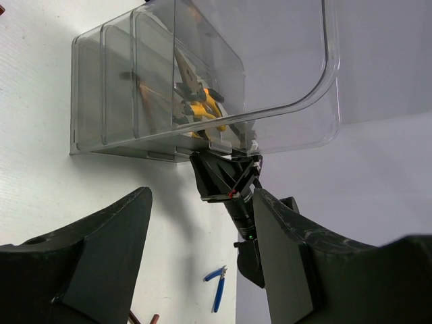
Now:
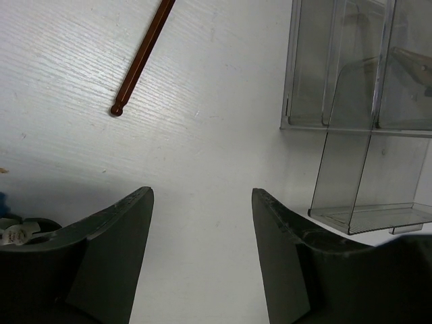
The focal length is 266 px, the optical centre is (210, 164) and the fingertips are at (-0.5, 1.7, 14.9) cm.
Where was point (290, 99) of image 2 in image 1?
[76, 129]
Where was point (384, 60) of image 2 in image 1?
[136, 91]
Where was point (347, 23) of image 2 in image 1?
[114, 69]
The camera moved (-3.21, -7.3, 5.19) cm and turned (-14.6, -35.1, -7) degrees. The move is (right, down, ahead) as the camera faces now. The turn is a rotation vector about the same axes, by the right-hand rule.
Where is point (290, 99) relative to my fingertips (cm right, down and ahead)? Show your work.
Match in image 1: (76, 129)
Lens distortion: small
Without the rotation = (76, 129) rotated by (14.6, 35.1, 7) degrees = (256, 55)
Disparity in y = 55 - 99 = -44 px
Pixels from centre = 55 - 164 = -109 px
Depth = (focal length * move down - pixels from centre * move ahead) / disparity = (266 * (-7.3) - (-109) * 5.19) / (-44) = (-1941.8 - (-565.71)) / (-44) = -1376.09 / (-44) = 31.3 cm
Right of the camera = (x - centre x) * depth / focal length = (290 - 210) * 31.3 / 266 = 9.4 cm
Down from the camera = (y - centre y) * depth / focal length = (99 - 164) * 31.3 / 266 = -7.6 cm
Offset = (right, down, depth) - fingertips = (9.4, -7.6, 31.3) - (-0.5, 1.7, 14.9) = (9.9, -9.3, 16.4) cm
Between the fingers? no
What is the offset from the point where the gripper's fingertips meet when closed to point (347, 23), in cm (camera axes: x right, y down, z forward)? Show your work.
Match in image 1: (114, 69)
Lens distortion: too large to triangulate
Estimated depth ≈ 24.1 cm
Right of the camera ≈ 12.6 cm
Down from the camera ≈ -12.9 cm
Offset = (right, down, depth) - fingertips = (12.6, -12.9, 24.1) - (-0.5, 1.7, 14.9) = (13.1, -14.6, 9.2) cm
Between the fingers? no
